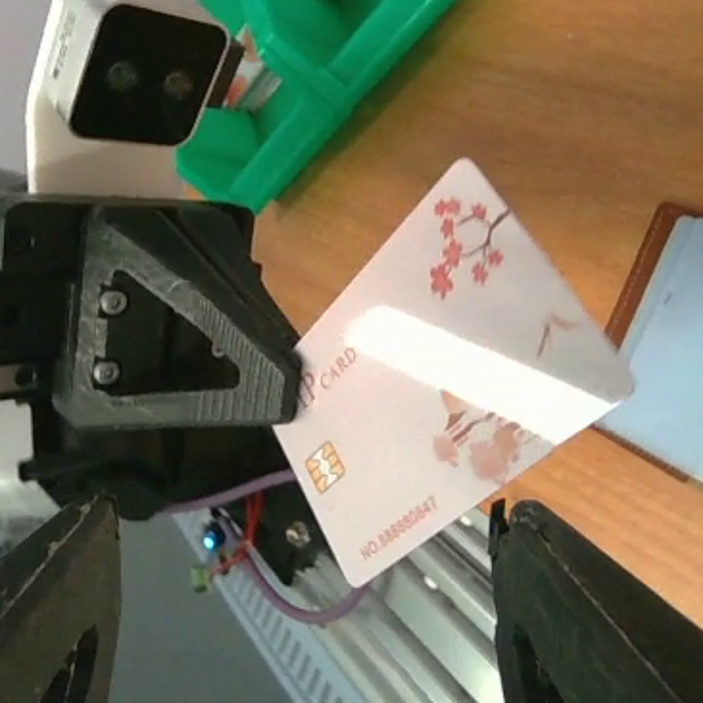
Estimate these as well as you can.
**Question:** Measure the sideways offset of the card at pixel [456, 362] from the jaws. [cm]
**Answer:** Right by 2.9 cm

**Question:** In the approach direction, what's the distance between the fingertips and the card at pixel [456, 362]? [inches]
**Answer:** 2.1 in

